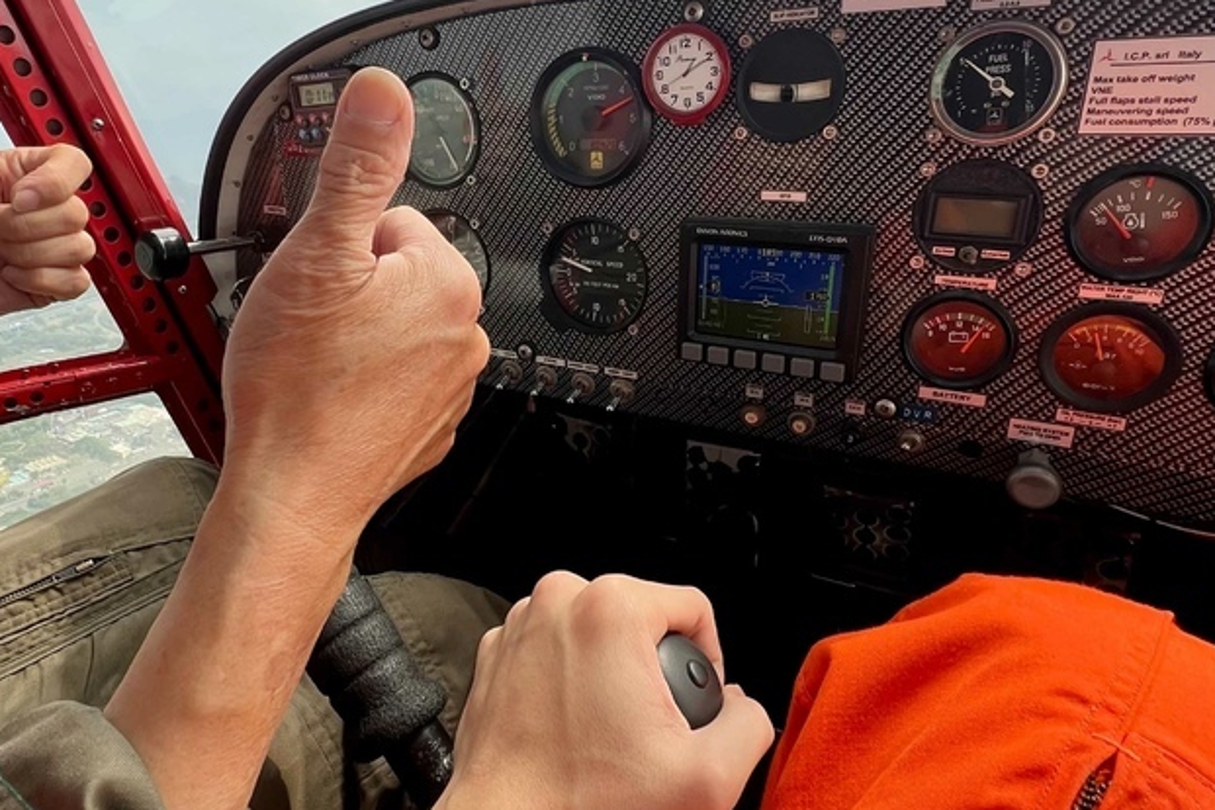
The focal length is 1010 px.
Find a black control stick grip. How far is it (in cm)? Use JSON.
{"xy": [382, 693], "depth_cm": 40.6}
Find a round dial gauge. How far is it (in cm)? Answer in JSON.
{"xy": [1137, 222], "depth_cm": 44.8}
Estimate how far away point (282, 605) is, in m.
0.254
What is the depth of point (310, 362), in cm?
26.3
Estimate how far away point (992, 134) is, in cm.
46.3
